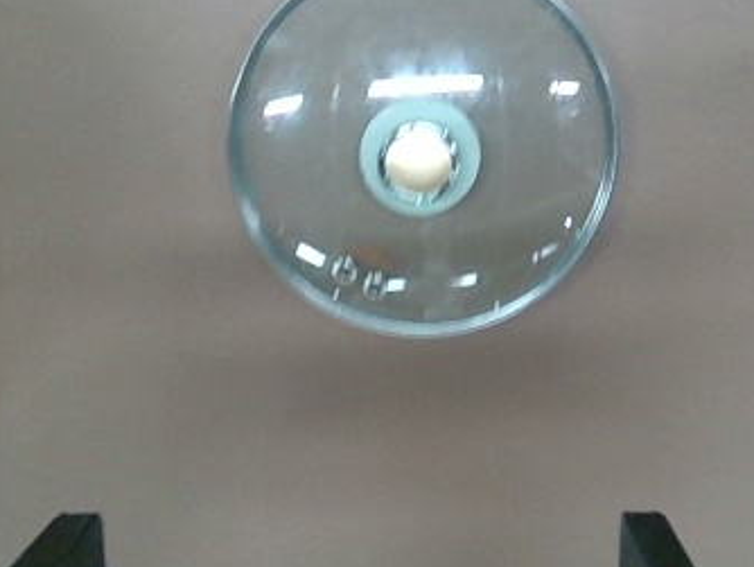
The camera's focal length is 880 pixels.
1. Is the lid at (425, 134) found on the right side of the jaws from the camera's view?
Yes.
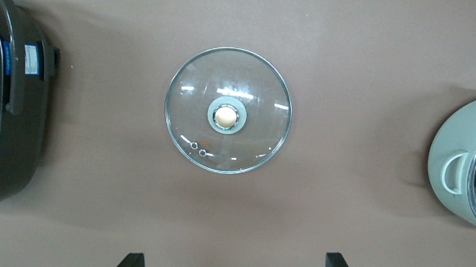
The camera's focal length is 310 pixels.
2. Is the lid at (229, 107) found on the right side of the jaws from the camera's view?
No.
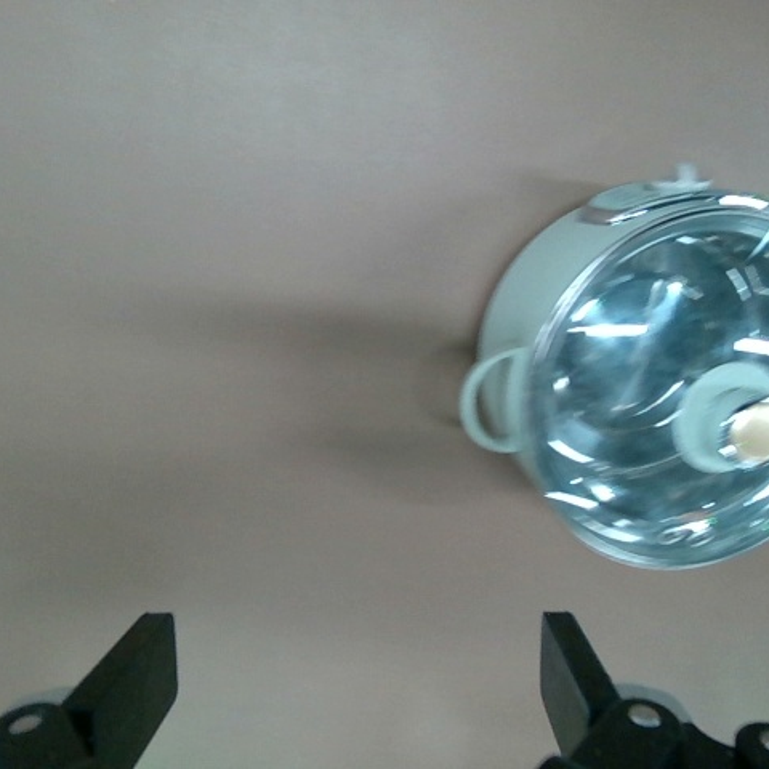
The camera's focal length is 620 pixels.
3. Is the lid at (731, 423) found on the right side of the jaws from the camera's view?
Yes.
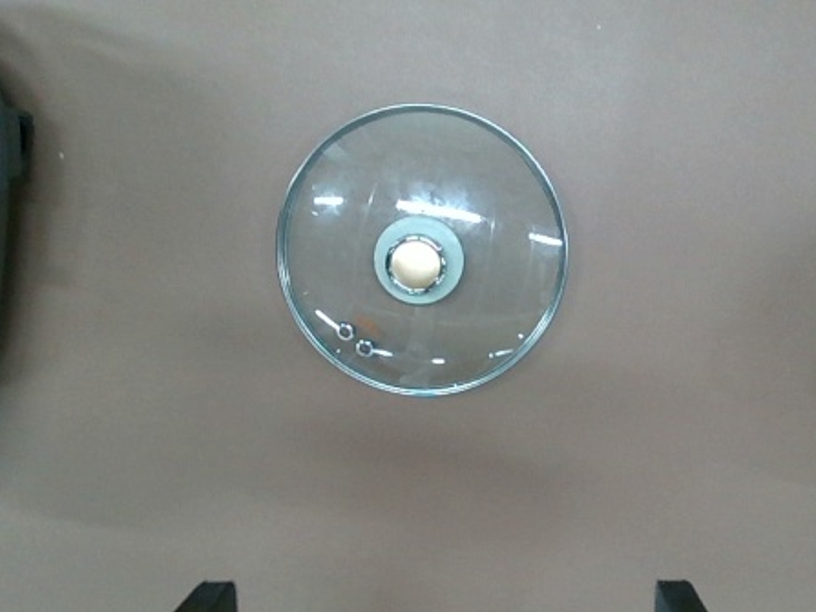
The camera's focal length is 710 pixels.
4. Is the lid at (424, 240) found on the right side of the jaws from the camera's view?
No.
